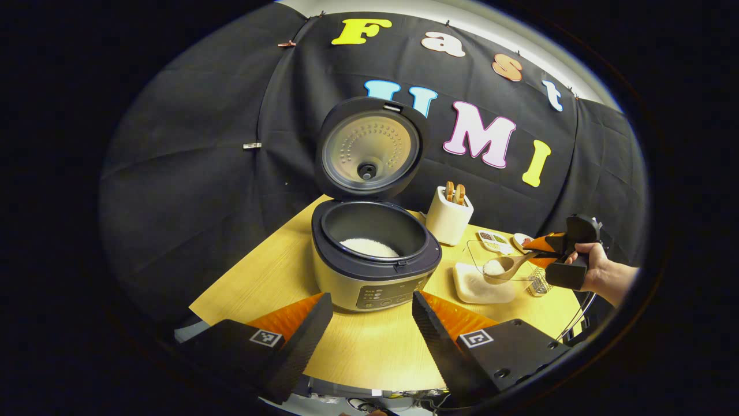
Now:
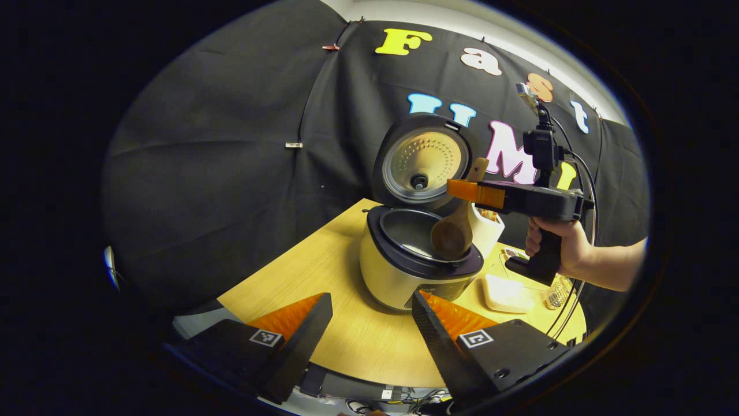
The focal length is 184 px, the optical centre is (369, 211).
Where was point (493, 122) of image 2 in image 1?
[456, 103]
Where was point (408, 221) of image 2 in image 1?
[358, 214]
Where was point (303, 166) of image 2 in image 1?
[264, 166]
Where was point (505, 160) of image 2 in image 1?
[472, 140]
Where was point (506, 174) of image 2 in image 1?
[473, 155]
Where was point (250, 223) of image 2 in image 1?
[220, 229]
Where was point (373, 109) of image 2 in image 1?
[329, 100]
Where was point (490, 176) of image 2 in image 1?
[456, 157]
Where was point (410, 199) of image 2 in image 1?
[360, 190]
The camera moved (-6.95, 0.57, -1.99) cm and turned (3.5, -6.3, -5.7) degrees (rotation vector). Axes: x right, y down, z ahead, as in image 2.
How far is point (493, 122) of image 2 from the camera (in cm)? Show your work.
Match in image 1: (456, 103)
Lens distortion: too large to triangulate
Estimated depth ≈ 63.0 cm
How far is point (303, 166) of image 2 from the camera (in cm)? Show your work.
Match in image 1: (264, 166)
Lens distortion: too large to triangulate
Estimated depth ≈ 87.7 cm
